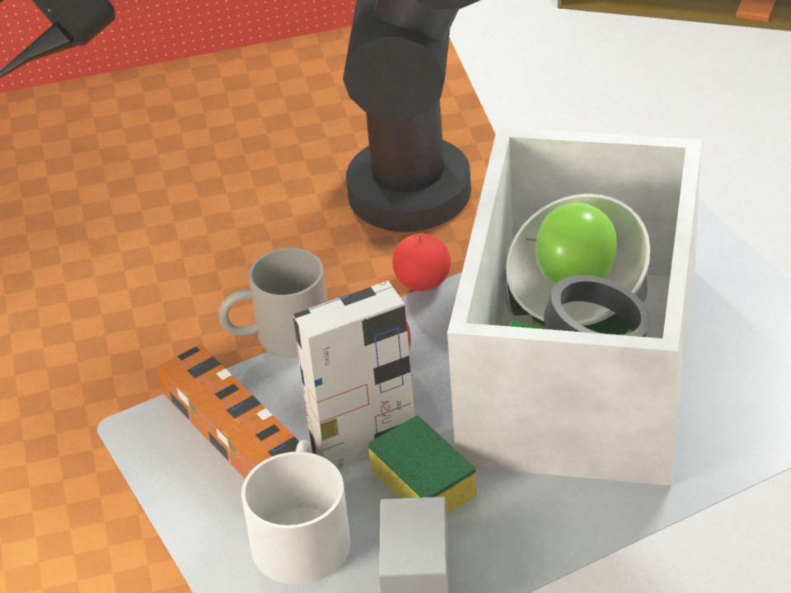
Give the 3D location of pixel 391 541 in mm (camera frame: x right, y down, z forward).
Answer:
(-3, 210, 1610)

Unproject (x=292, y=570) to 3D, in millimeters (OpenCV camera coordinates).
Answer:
(-90, 240, 1651)

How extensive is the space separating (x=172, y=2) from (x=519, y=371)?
0.807m

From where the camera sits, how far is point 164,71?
2.276m

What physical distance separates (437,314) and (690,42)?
65.09 inches

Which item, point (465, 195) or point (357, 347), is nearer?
point (357, 347)

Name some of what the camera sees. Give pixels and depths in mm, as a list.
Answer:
- box [354,371]: 1693 mm

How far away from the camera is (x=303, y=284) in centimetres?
190.8

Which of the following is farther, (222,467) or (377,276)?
(377,276)

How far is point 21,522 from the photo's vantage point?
1.742 meters

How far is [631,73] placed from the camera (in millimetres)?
3358

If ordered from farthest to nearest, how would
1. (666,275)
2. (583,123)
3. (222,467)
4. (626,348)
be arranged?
(583,123) > (666,275) > (222,467) > (626,348)

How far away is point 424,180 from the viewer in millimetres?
2009

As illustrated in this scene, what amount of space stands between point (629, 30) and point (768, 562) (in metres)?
1.273

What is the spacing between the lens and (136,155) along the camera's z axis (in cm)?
215.3

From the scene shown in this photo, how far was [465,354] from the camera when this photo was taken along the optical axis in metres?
1.658

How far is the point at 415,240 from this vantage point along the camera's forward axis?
6.297 ft

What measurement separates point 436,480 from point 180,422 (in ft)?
0.923
